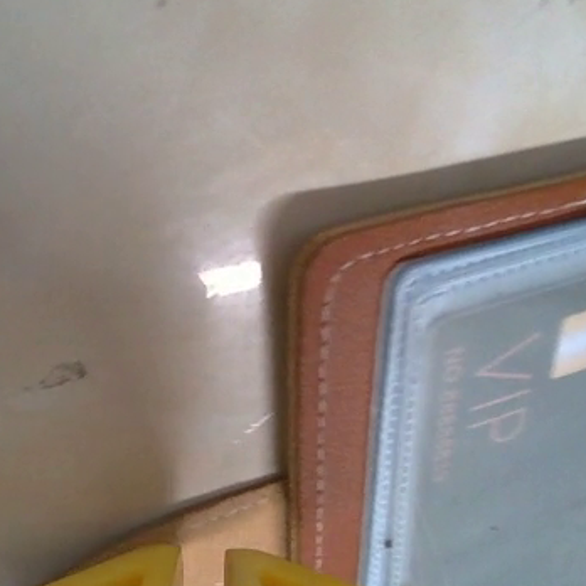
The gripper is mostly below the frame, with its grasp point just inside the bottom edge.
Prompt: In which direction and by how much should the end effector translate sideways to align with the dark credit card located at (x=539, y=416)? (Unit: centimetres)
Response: 5.2 centimetres to the right

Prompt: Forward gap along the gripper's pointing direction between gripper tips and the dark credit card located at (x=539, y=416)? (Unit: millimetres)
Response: About 17 millimetres

